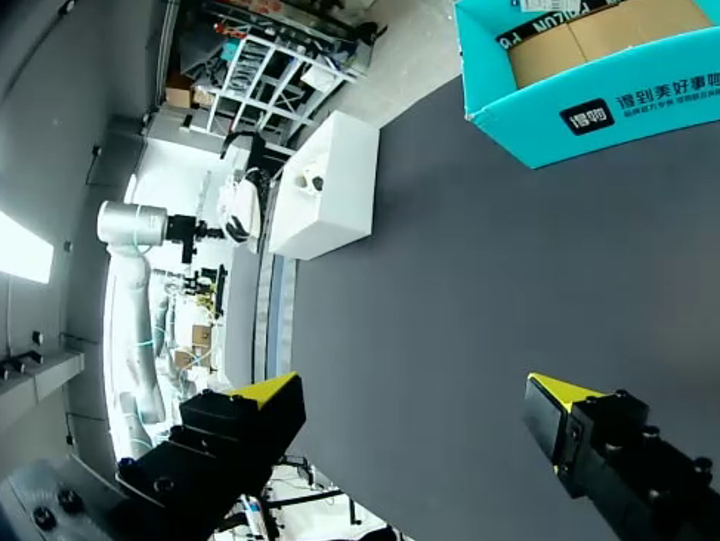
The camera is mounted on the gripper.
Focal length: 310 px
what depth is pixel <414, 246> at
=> 59.1 cm
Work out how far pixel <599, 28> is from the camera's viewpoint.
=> 26.9 cm
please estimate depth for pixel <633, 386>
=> 22.8 cm
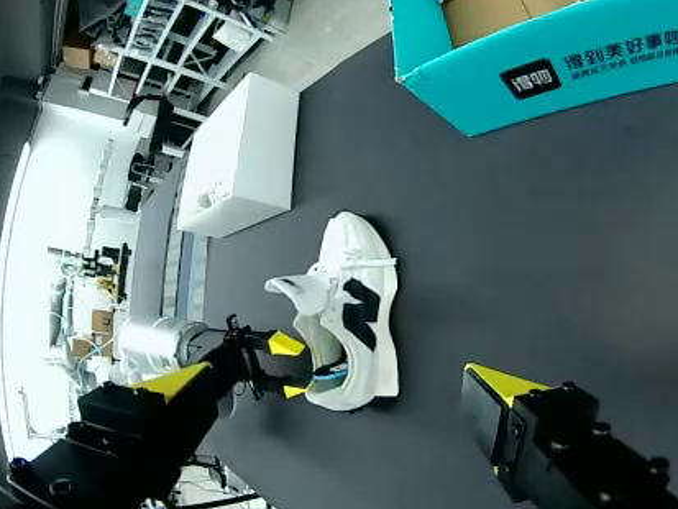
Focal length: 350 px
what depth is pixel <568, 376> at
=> 29.0 cm
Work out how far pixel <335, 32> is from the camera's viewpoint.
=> 218.8 cm
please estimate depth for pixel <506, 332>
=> 35.6 cm
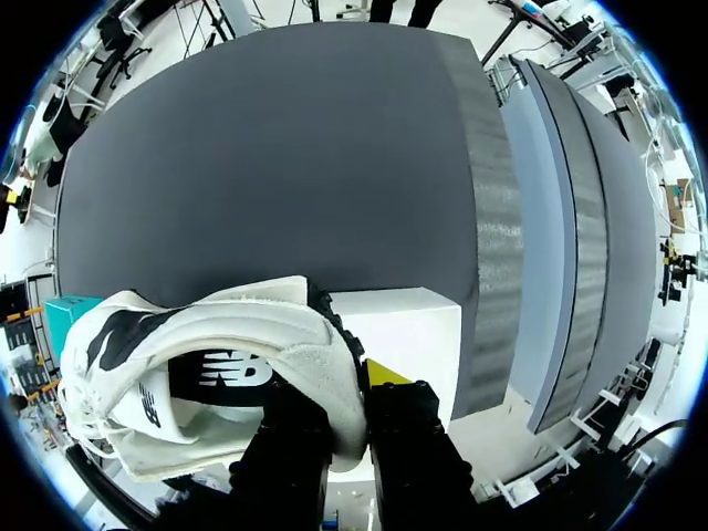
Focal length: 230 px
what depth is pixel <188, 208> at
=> 36.2 cm
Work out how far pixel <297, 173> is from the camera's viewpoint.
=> 36.6 cm
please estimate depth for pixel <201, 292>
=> 37.6 cm
